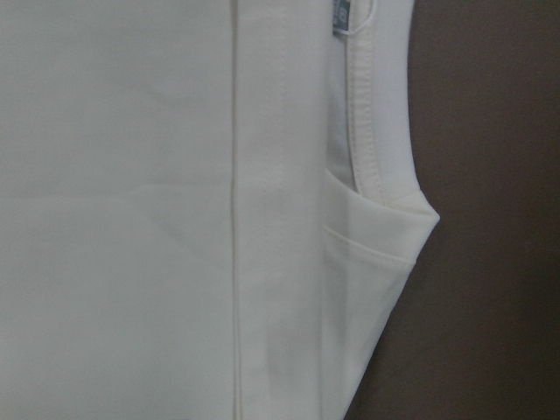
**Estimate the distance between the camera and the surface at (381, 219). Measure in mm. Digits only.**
174

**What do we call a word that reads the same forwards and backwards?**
A word that reads the same in both directions is called a palindrome.

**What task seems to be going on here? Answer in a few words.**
Folding a garment

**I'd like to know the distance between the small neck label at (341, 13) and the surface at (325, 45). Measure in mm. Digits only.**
17

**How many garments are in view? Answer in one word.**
One

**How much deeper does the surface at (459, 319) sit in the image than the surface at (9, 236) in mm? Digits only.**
29

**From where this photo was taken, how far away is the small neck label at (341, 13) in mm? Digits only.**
167

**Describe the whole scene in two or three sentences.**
A white garment lies folded on a plain, dark brownish surface. Its ribbed neckline and part of a shoulder stick out to the right from under a folded section with a stitched hem. A small grey tag is partly visible inside the collar near the top.

